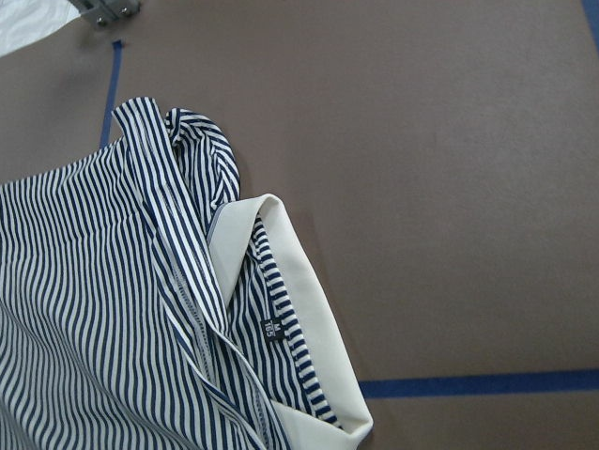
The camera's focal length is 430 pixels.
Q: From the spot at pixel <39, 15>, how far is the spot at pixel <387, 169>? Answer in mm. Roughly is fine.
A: 748 millimeters
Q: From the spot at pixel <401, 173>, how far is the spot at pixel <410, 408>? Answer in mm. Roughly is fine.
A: 143 millimeters
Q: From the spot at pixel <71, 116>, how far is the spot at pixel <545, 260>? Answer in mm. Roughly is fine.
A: 443 millimeters
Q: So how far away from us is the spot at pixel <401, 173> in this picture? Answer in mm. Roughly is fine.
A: 287 millimeters
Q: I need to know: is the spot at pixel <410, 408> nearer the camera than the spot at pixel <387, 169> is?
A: Yep
